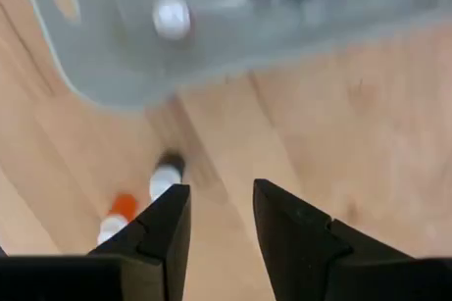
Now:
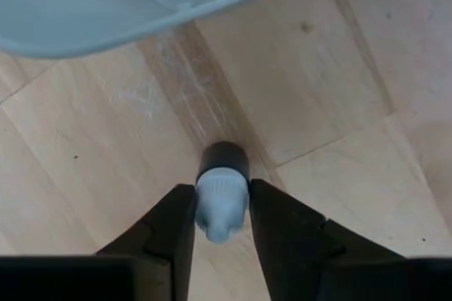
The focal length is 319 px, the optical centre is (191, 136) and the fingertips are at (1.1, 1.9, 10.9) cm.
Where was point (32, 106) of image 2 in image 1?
[55, 110]
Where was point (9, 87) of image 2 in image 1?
[39, 97]
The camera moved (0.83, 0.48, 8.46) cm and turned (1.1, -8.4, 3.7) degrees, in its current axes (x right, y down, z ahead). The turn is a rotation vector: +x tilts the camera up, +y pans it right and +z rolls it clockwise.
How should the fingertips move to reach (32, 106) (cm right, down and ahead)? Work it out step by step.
In image 1: (55, 110)
Lens distortion: small
Without the rotation = (55, 110) rotated by (-1.1, 8.4, -3.7) degrees = (106, 124)
Disparity in x = 106 − 32 = 74 px
Pixels from centre = 106 − 191 = -85 px
Depth = (focal length × move right − pixels from centre × move ahead) ÷ disparity = (319 × 0.83 − (-85) × 8.46) ÷ 74 = (264.77 − (-719.1)) ÷ 74 = 983.87 ÷ 74 = 13.3 cm
Right of the camera = (x − centre x) × depth ÷ focal length = (32 − 191) × 13.3 ÷ 319 = -6.6 cm
Down from the camera = (y − centre y) × depth ÷ focal length = (106 − 136) × 13.3 ÷ 319 = -1.3 cm
Offset = (right, down, depth) − fingertips = (-6.6, -1.3, 13.3) − (1.1, 1.9, 10.9) = (-7.7, -3.2, 2.4) cm
If I closed now, would that point be between the fingertips? no
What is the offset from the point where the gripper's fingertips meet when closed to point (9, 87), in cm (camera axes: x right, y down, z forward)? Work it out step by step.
In image 1: (39, 97)
Lens distortion: small
Without the rotation = (39, 97) rotated by (-1.1, 8.4, -3.7) degrees = (91, 113)
Disparity in x = 91 − 9 = 82 px
Pixels from centre = 91 − 191 = -100 px
Depth = (focal length × move right − pixels from centre × move ahead) ÷ disparity = (319 × 0.83 − (-100) × 8.46) ÷ 82 = (264.77 − (-846)) ÷ 82 = 1110.77 ÷ 82 = 13.5 cm
Right of the camera = (x − centre x) × depth ÷ focal length = (9 − 191) × 13.5 ÷ 319 = -7.7 cm
Down from the camera = (y − centre y) × depth ÷ focal length = (87 − 136) × 13.5 ÷ 319 = -2.1 cm
Offset = (right, down, depth) − fingertips = (-7.7, -2.1, 13.5) − (1.1, 1.9, 10.9) = (-8.8, -4.0, 2.6) cm
If I closed now, would that point be between the fingertips? no
